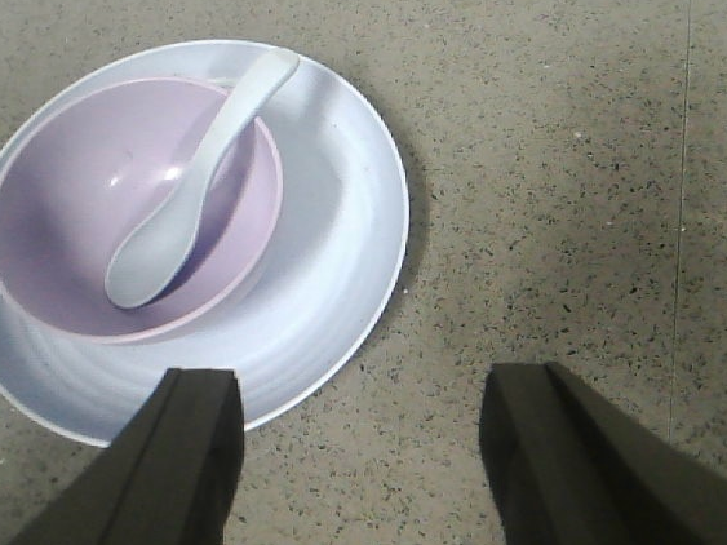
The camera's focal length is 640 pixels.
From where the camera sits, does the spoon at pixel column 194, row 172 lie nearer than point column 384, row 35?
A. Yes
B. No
A
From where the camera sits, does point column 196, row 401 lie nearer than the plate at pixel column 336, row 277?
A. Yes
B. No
A
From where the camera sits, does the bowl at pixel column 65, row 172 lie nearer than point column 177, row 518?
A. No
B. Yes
A
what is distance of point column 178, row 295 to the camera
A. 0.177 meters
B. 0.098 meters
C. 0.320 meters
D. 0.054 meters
C
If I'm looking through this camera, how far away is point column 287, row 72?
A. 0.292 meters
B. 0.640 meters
A
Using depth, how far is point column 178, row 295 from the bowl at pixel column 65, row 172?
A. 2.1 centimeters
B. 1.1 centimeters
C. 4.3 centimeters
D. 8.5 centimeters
D
